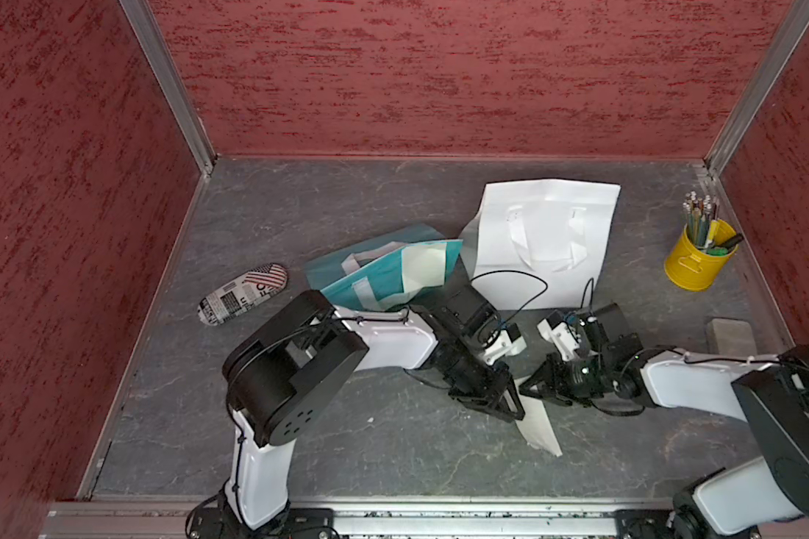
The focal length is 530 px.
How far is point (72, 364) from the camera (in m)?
0.81
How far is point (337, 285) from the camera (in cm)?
76.1
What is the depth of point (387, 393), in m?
0.89
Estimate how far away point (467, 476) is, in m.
0.81
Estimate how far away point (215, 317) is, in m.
0.95
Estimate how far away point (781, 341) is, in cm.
100.6
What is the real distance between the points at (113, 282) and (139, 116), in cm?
31.0
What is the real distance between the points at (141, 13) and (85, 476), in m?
0.79
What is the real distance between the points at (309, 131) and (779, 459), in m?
1.04
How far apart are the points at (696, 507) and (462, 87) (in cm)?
81.0
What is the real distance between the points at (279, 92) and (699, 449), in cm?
101.5
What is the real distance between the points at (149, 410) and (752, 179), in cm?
123.8
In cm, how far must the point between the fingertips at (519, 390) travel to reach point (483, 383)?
12.5
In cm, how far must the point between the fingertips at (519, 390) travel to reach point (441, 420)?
13.8
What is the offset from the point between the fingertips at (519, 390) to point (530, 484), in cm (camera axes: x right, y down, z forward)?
0.4, 11.4, -8.4
